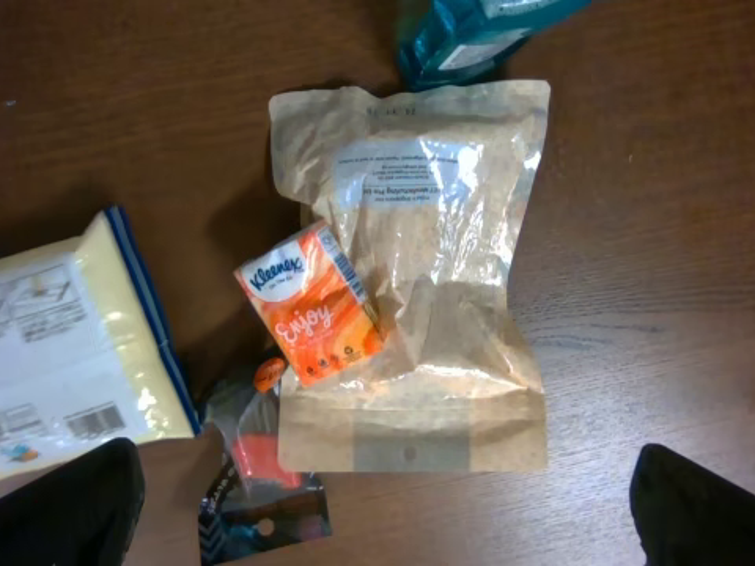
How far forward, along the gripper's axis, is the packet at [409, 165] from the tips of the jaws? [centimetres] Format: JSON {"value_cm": 19.0}
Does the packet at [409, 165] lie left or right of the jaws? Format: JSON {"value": "right"}
